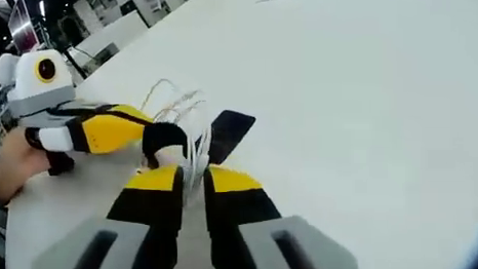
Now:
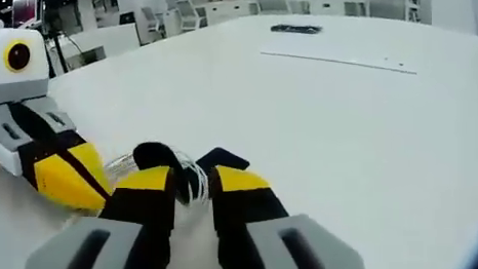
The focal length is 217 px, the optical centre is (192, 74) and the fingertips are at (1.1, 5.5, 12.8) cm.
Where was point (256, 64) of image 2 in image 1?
[254, 14]
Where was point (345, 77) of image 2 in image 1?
[342, 4]
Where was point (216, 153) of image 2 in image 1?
[224, 116]
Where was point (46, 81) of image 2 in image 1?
[72, 88]
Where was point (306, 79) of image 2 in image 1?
[304, 17]
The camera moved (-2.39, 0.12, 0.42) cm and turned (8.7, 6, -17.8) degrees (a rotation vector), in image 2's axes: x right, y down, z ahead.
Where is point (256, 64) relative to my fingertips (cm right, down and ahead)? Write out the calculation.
Same point in image 1: (254, 14)
Lens distortion: too large to triangulate
Estimated depth ~ 35.0 cm
Right of the camera ~ 10.6 cm
Down from the camera ~ -1.8 cm
Offset = (right, down, depth) - fingertips = (10.6, -1.8, 35.0) - (1.1, 5.5, 12.8) = (9.5, -7.3, 22.2) cm
Between the fingers? no
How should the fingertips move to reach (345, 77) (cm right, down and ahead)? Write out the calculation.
Same point in image 1: (342, 4)
Lens distortion: too large to triangulate
Estimated depth ~ 24.0 cm
Right of the camera ~ 20.5 cm
Down from the camera ~ 0.4 cm
Offset = (right, down, depth) - fingertips = (20.5, 0.4, 24.0) - (1.1, 5.5, 12.8) = (19.4, -5.1, 11.2) cm
Between the fingers? no
